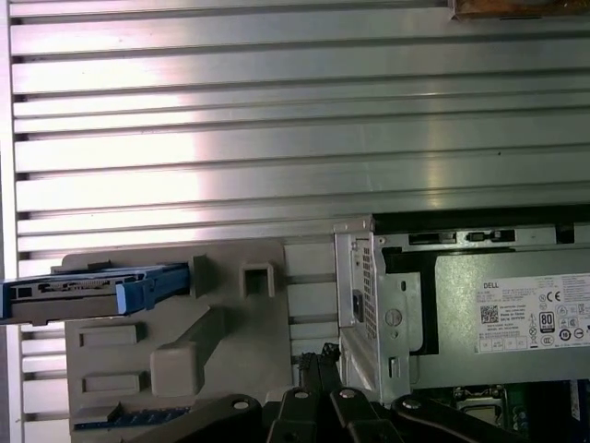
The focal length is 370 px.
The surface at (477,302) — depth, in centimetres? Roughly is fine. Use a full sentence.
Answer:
The surface at (477,302) appears at a camera distance of 21 centimetres.
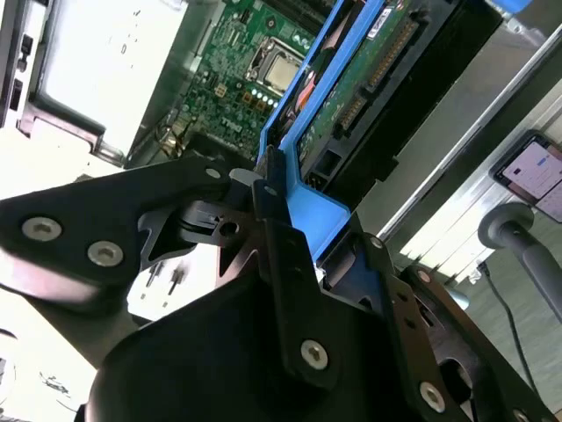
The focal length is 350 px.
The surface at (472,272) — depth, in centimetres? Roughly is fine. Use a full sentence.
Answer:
The surface at (472,272) appears at a camera distance of 58 centimetres.
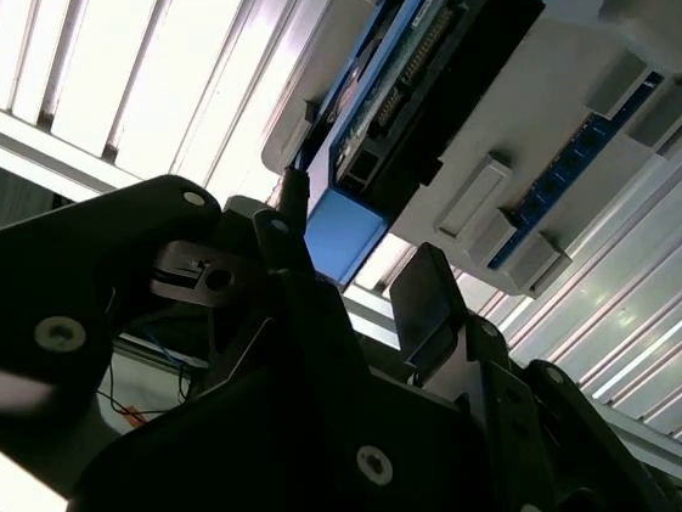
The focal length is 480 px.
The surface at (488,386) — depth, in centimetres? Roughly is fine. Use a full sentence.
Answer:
The surface at (488,386) appears at a camera distance of 9 centimetres.
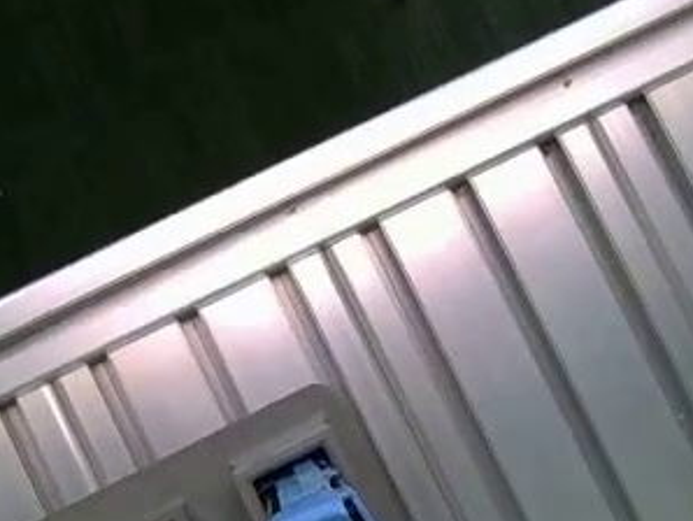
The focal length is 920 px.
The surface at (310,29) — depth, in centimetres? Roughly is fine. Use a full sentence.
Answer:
The surface at (310,29) appears at a camera distance of 119 centimetres.
